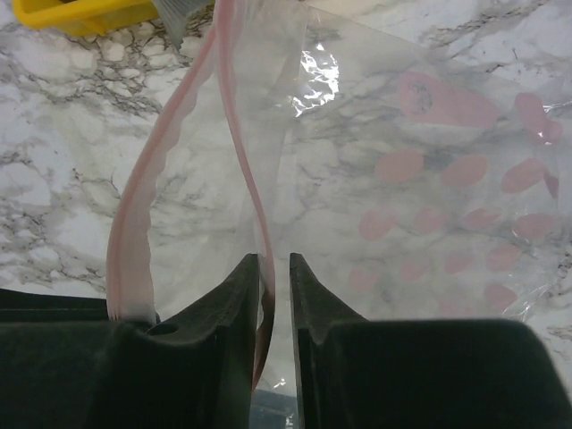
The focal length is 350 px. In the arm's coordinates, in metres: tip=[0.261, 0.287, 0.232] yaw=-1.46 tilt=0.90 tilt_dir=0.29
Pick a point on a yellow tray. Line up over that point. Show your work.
Yellow tray: at (78, 17)
Spot straight below the gripper: (329, 236)
Offset right in the picture ≈ -0.239 m
Offset up in the picture ≈ 0.222 m
Picture right, in the arm's axes = (cos(yaw), sin(yaw)) = (cos(-1.46), sin(-1.46)) = (0.111, -0.994)
Picture up, in the arm's axes = (-sin(yaw), cos(yaw)) = (0.994, 0.111)
Move = offset right · picture right + offset up · picture up = -0.239 · (0.111, -0.994) + 0.222 · (0.994, 0.111) = (0.194, 0.262) m
New position = tip + move = (0.261, 0.287) + (0.194, 0.262) = (0.455, 0.549) m
Length of the move = √(0.194² + 0.262²) = 0.326 m
Lined up before moving (within 0.02 m)? 0.326 ≥ 0.02, so no
